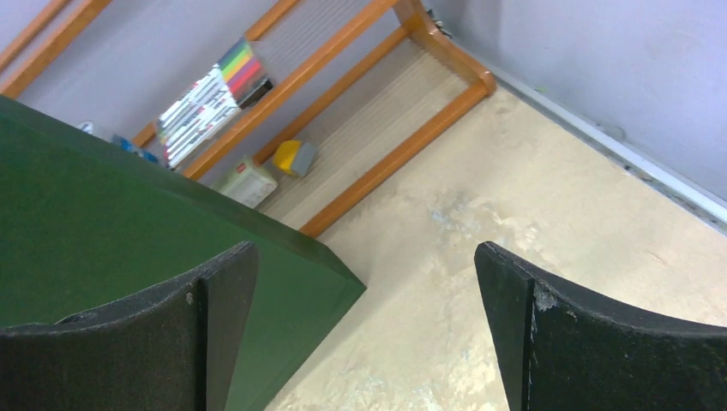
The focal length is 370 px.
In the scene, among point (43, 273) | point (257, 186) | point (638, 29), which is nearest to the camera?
point (43, 273)

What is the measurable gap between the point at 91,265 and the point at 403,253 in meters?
0.276

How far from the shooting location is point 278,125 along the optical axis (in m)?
0.528

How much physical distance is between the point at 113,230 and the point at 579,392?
0.215m

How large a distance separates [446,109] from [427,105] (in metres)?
0.047

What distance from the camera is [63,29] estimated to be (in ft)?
0.901

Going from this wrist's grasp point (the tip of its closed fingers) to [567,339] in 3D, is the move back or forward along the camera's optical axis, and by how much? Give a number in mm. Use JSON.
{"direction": "back", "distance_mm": 68}

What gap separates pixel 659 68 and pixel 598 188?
0.108 m

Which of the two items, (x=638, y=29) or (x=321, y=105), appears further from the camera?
(x=321, y=105)

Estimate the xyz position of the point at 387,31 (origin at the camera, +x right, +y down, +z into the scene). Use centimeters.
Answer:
(2.3, -25.1, 51.6)

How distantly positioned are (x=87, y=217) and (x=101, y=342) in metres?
0.151

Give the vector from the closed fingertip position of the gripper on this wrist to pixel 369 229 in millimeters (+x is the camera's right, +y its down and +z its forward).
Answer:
(0, 6, 282)

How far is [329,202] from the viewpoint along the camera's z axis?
18.57 inches

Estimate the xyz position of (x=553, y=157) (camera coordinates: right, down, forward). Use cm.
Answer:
(18.2, -5.2, 36.6)

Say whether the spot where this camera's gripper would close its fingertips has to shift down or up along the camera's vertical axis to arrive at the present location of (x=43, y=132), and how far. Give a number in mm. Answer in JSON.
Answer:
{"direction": "up", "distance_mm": 49}

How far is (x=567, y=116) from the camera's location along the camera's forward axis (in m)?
0.388

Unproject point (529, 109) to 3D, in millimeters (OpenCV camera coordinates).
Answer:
(173, -111, 401)

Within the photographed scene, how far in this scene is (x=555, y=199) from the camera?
0.349 metres

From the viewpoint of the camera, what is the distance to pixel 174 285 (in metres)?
0.097

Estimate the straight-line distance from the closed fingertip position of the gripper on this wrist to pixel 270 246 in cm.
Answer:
14.3

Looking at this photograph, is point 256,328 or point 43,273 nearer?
point 43,273

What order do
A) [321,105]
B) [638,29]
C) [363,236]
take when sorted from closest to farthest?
[638,29] < [363,236] < [321,105]

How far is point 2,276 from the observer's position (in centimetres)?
17.3

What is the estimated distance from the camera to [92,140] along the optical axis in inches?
7.44

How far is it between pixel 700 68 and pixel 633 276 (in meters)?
0.158

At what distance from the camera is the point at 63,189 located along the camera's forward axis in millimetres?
168
